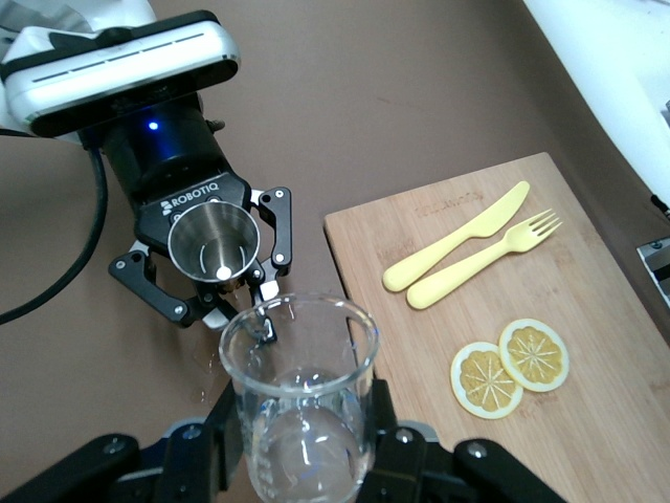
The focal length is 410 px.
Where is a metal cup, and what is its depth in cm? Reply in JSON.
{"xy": [215, 238], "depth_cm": 23.3}
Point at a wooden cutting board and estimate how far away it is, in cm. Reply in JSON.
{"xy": [592, 435], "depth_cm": 30.8}
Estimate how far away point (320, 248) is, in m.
0.384
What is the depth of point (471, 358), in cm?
32.6
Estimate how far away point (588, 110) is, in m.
0.443
